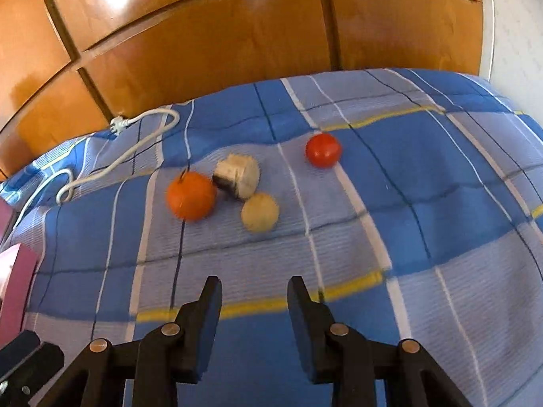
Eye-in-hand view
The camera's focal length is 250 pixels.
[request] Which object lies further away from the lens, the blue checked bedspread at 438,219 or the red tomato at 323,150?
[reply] red tomato
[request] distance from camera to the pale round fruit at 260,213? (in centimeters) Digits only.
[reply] 15.6
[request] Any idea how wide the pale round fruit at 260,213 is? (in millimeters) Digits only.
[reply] 25
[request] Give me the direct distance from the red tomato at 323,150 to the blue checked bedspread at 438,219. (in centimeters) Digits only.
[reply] 10.2
